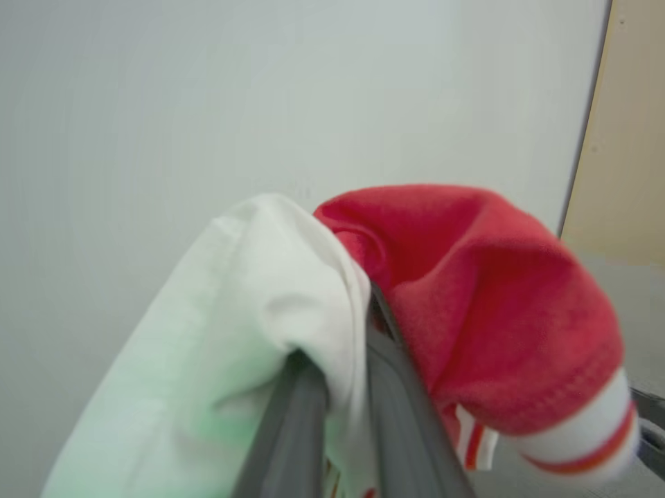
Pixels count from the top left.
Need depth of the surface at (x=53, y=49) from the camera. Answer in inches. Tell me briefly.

Approximately 16 in.

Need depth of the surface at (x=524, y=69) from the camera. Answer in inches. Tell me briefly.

Approximately 42 in.

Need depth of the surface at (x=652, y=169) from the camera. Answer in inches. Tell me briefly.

Approximately 44 in.

